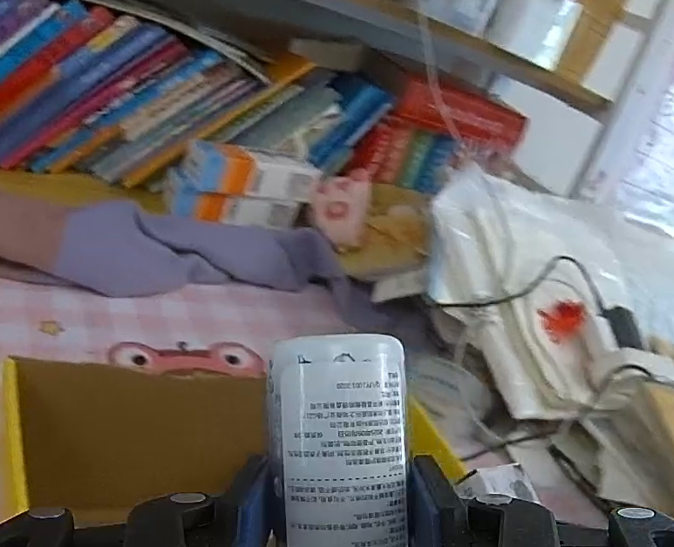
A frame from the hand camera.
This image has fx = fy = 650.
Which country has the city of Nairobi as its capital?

Nairobi is the capital of Kenya.

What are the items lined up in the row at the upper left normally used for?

Reading and study.

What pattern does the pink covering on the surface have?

A pink and white checked pattern.

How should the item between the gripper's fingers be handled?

Grip it gently and keep it upright.

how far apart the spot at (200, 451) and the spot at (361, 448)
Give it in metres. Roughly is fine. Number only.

0.26

